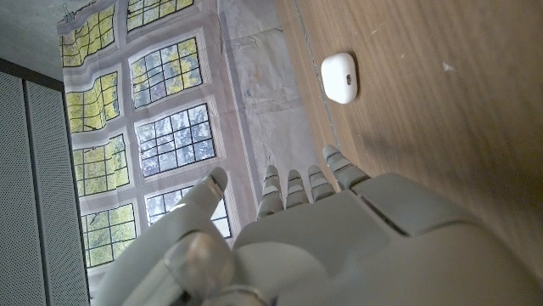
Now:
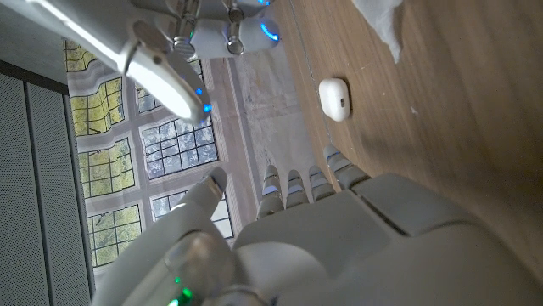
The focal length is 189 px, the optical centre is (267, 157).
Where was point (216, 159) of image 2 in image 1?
[213, 155]
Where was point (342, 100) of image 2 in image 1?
[348, 77]
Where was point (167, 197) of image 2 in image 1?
[162, 195]
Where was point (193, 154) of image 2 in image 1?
[190, 150]
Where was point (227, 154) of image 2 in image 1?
[225, 150]
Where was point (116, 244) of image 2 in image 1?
[111, 244]
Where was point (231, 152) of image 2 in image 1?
[229, 149]
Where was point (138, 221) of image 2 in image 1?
[133, 220]
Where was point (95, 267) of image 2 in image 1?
[88, 267]
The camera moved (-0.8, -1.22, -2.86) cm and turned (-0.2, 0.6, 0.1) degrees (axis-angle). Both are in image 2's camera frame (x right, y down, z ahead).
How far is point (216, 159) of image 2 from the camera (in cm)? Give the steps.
Match in image 1: (213, 155)
Lens distortion: small
Corrected for the turn = (213, 155) rotated by (0.2, -0.6, -0.1) degrees = (211, 154)
Shift in x = 211 - 216 = -5 px, too small to triangulate
Estimated depth ≈ 61.9 cm
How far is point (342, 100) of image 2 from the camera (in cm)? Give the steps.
Match in image 1: (348, 77)
Lens distortion: small, but non-square pixels can throw off triangulation
Estimated depth ≈ 20.5 cm
